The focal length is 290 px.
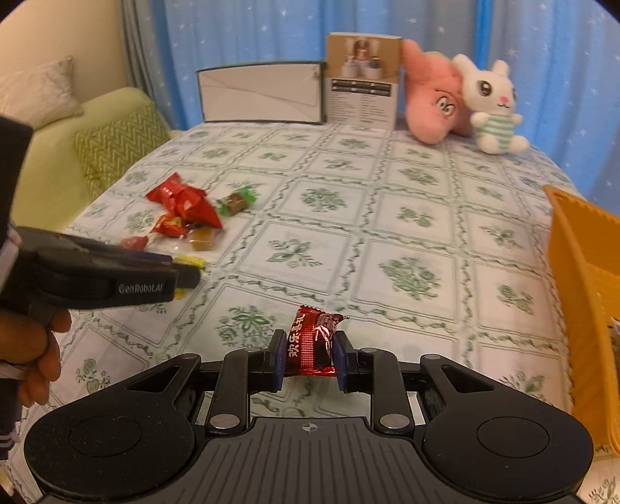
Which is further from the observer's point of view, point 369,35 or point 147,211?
point 369,35

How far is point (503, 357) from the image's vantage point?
170mm

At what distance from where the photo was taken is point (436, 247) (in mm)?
253

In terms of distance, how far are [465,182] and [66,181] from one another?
1348 millimetres

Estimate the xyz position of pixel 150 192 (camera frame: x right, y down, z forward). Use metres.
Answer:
(-0.193, -0.093, 0.313)

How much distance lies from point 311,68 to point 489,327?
48.7cm

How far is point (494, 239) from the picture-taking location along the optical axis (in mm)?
260

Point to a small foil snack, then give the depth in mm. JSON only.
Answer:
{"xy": [312, 341], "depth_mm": 140}

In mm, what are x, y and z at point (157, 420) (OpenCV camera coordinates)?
(-34, 34, 53)

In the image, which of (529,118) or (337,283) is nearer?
(337,283)

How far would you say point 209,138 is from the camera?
1.579ft

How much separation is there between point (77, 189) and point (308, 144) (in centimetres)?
111.2

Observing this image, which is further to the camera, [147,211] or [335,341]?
[147,211]

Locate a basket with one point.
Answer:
(577,279)

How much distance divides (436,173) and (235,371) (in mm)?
371

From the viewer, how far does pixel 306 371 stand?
132 millimetres

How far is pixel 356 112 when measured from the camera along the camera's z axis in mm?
486

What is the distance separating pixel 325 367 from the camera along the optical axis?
0.13 m

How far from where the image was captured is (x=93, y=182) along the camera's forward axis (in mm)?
929
